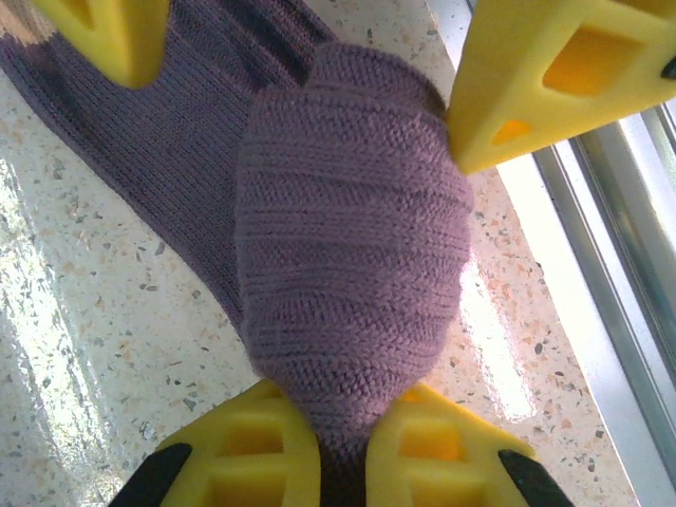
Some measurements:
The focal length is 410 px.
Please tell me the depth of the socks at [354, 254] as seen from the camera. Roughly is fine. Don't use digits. Sixty-eight millimetres
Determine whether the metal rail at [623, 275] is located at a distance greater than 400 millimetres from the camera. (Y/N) N
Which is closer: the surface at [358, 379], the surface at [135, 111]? The surface at [358, 379]
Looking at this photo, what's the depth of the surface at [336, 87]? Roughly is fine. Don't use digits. Seventy-one millimetres
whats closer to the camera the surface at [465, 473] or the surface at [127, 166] The surface at [465, 473]
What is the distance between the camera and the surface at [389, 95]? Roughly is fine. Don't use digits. Seventy-one millimetres
